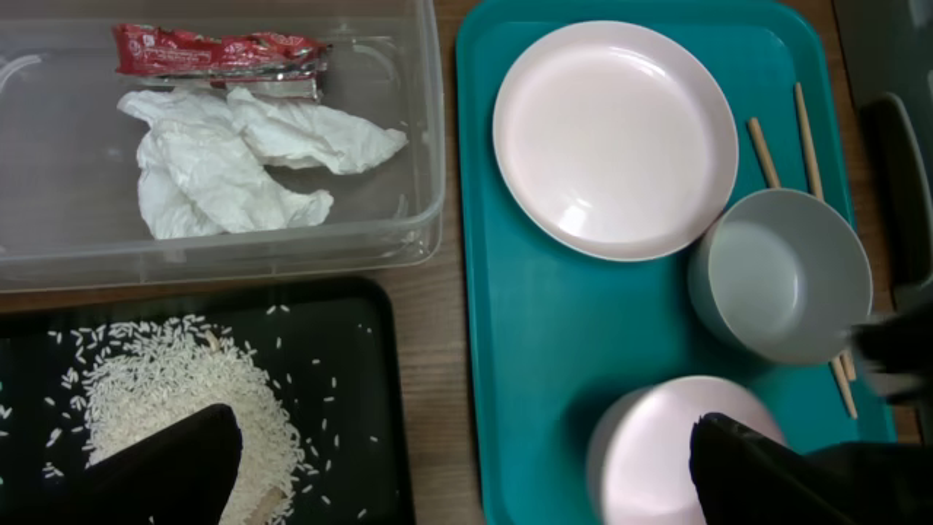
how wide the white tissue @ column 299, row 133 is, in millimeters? About 41 mm across.
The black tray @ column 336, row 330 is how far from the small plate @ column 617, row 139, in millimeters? Best guess: 254 mm.
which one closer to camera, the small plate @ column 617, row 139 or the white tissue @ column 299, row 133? The white tissue is nearer the lens.
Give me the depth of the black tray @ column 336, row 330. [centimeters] It's about 32.3 cm away.
